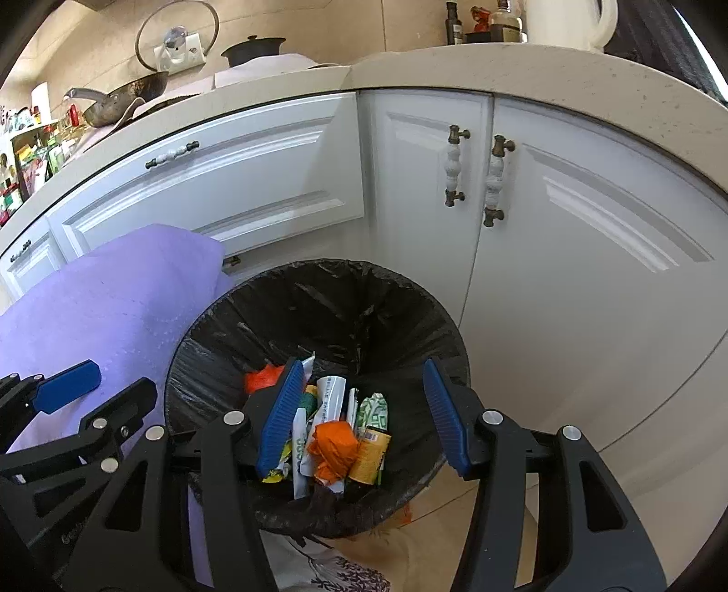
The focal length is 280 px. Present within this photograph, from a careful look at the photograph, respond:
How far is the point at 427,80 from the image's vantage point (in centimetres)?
29.6

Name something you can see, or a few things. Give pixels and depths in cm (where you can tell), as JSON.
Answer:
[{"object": "bin", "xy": [318, 283], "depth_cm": 32.3}, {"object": "pan", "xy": [118, 103]}, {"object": "tabletop", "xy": [500, 68]}, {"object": "white cabinet doors", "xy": [568, 227], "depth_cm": 22.6}, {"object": "glass lid", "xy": [178, 36]}, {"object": "trash", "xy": [336, 437], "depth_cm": 19.9}]

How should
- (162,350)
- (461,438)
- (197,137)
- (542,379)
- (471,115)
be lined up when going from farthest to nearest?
1. (197,137)
2. (542,379)
3. (471,115)
4. (162,350)
5. (461,438)

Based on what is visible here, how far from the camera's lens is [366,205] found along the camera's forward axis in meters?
0.675

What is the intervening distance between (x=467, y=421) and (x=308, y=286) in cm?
27.3

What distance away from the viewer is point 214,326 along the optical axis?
271mm

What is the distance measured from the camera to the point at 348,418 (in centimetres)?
24.3

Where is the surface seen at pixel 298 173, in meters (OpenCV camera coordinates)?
(-0.140, -0.255, 0.542)

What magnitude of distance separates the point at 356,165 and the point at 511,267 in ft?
1.366

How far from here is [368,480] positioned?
0.641 feet

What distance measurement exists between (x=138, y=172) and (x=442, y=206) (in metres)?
0.580

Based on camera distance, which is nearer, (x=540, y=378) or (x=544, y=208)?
(x=544, y=208)

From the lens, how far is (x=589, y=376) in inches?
9.38

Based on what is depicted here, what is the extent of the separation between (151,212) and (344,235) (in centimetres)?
48.6

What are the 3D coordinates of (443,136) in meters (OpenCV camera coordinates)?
(0.115, -0.230, 0.352)

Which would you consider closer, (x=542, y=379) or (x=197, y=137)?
(x=542, y=379)

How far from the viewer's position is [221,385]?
24.7 centimetres

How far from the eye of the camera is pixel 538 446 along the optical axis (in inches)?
2.40
